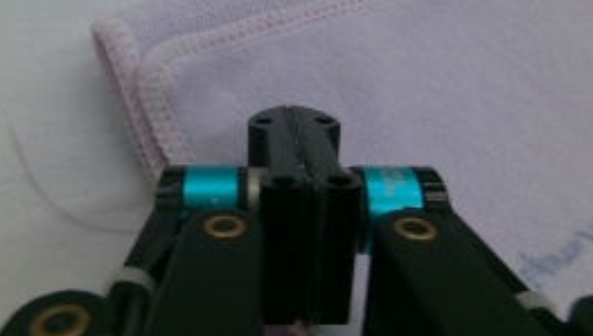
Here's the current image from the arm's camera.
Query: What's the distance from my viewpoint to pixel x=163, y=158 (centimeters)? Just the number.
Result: 10.0
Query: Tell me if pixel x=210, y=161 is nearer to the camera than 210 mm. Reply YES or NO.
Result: YES
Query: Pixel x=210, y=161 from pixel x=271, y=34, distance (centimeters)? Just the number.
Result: 4.6
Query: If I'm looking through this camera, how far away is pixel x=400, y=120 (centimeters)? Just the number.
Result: 13.2
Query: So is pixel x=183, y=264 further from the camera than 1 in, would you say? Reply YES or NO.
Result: YES
